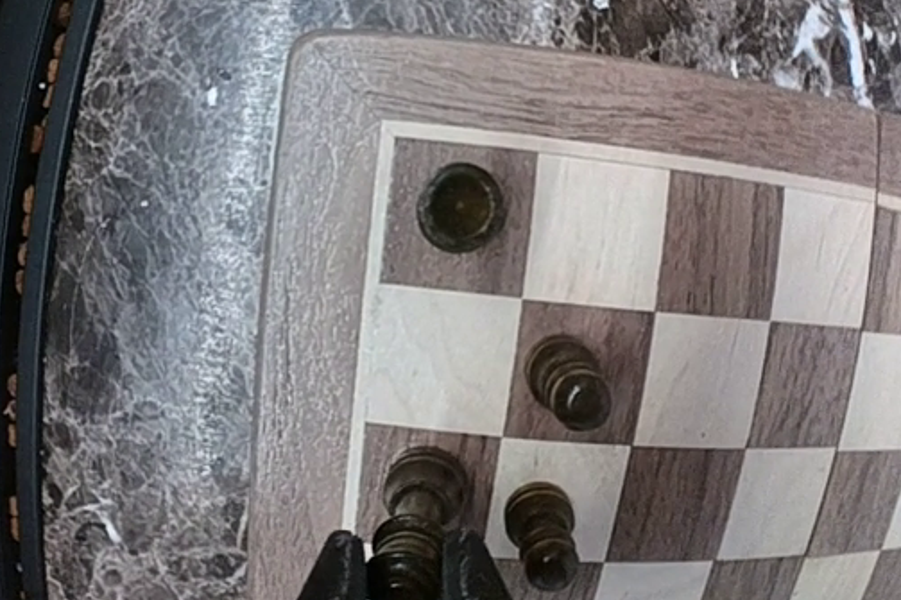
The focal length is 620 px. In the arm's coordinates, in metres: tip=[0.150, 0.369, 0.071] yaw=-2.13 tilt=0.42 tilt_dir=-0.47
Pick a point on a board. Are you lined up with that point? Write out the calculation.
Board: at (765, 257)
Where the gripper would land: (407, 505)
Offset right in the picture ≈ 0.080 m
Offset up in the picture ≈ 0.048 m
Picture right, in the arm's axes = (cos(yaw), sin(yaw)) = (cos(-2.13), sin(-2.13)) = (-0.531, -0.848)
Picture up, in the arm's axes = (-sin(yaw), cos(yaw)) = (0.848, -0.531)
Move = offset right × picture right + offset up × picture up = 0.080 × (-0.531, -0.848) + 0.048 × (0.848, -0.531) = (-0.002, -0.093) m
New position = tip + move = (0.150, 0.369) + (-0.002, -0.093) = (0.148, 0.276) m
Distance to move = √((-0.002)² + (-0.093)²) = 0.093 m
Lined up (within 0.02 m)? 0.093 ≥ 0.02, so no
